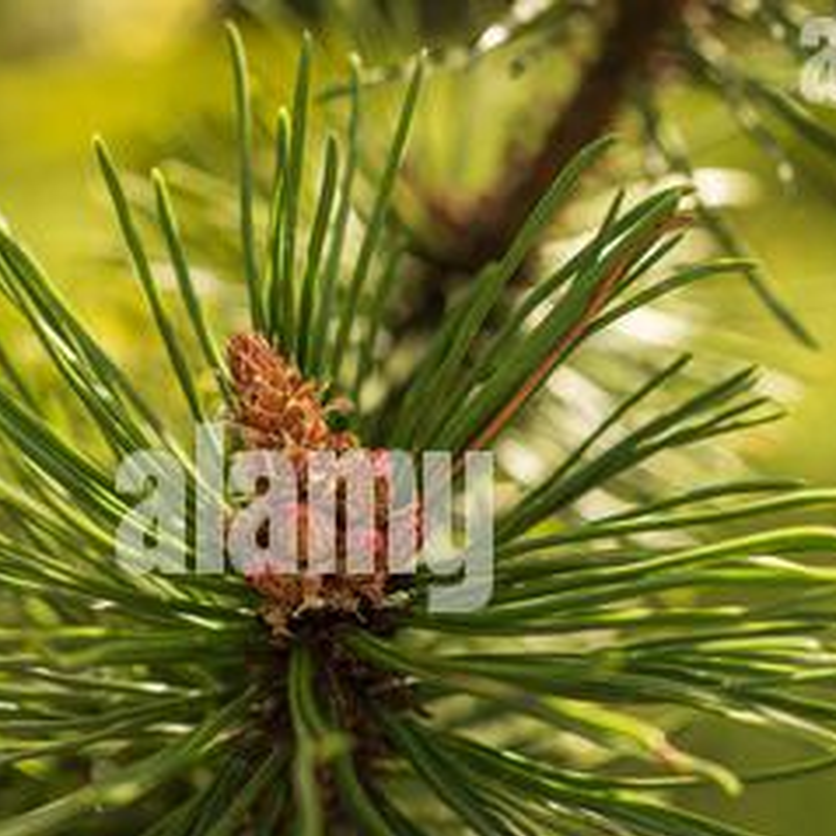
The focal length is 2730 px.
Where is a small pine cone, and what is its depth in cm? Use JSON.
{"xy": [299, 435], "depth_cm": 22.6}
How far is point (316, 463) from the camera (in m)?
0.224
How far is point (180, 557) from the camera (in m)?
0.228
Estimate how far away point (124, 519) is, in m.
0.225
